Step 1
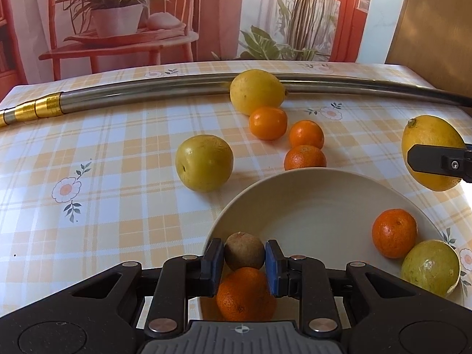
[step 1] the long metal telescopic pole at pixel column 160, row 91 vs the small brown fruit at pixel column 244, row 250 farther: The long metal telescopic pole.
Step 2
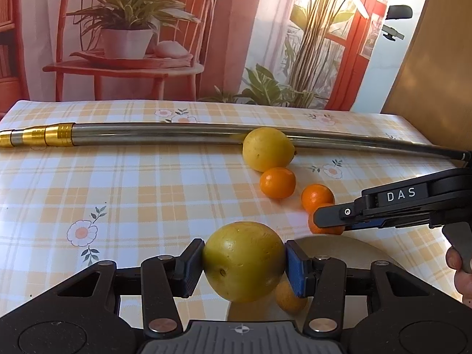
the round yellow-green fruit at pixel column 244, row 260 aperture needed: 0.039 meters.
